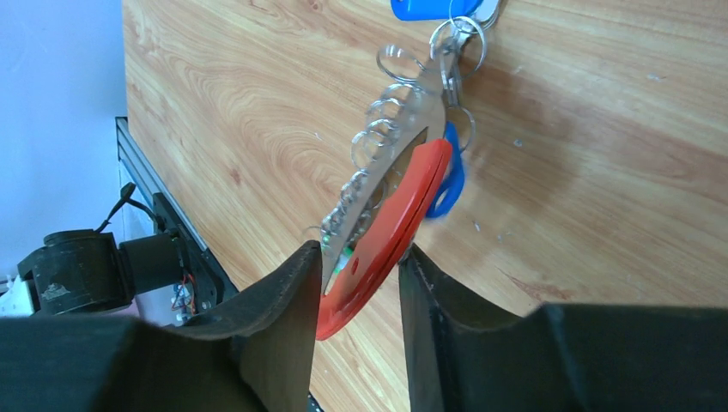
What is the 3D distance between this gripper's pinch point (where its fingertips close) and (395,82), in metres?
0.086

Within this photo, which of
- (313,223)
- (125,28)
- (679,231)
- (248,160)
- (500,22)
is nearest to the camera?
(679,231)

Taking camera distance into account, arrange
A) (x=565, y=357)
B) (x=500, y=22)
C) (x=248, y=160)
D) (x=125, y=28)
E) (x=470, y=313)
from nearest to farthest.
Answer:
(x=565, y=357)
(x=470, y=313)
(x=500, y=22)
(x=248, y=160)
(x=125, y=28)

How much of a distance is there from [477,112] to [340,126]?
8.7cm

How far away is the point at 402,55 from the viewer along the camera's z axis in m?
0.173

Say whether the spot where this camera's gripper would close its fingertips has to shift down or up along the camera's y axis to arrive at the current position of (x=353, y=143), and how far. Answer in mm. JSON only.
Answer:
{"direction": "up", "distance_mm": 52}

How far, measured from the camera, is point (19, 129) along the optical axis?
53.0 centimetres

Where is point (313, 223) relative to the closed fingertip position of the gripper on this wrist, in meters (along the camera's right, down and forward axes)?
(-0.026, -0.005, 0.103)

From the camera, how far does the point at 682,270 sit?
0.371 ft

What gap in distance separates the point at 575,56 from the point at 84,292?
423 millimetres

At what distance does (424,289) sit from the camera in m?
0.092

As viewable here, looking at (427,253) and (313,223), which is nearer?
(427,253)

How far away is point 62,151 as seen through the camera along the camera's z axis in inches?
22.80

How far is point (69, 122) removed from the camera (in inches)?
22.17

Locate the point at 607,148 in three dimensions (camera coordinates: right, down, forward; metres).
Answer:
(0.082, -0.018, 0.121)

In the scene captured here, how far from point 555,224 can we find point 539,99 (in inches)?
1.84

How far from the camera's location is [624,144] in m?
0.118

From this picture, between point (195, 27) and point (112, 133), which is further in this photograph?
point (112, 133)

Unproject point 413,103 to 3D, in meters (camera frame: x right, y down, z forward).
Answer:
(0.021, -0.039, 0.144)

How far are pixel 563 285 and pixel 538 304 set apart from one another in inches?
0.54

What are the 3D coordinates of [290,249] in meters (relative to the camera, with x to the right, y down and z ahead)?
(-0.053, 0.034, 0.280)

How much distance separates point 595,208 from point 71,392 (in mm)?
144

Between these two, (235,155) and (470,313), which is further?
(235,155)

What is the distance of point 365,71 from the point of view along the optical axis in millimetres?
193

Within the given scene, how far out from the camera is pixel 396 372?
218mm

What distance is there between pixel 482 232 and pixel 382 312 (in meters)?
0.087

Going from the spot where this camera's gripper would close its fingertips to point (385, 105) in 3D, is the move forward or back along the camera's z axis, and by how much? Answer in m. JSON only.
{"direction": "forward", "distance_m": 0.037}
